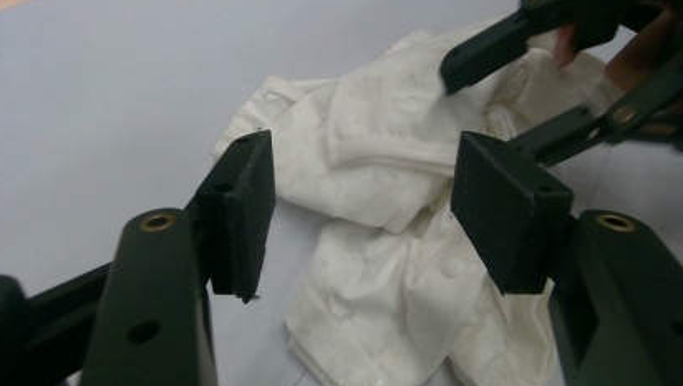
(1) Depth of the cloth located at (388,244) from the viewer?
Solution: 205 millimeters
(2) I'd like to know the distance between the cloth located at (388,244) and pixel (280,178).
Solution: 71 millimeters
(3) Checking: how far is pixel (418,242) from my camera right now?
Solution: 192 millimeters
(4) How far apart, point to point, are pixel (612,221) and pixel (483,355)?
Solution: 133 millimeters
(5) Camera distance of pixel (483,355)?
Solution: 178 millimeters
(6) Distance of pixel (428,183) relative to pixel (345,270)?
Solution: 64 millimeters
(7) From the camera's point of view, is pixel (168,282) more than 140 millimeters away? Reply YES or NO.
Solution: NO
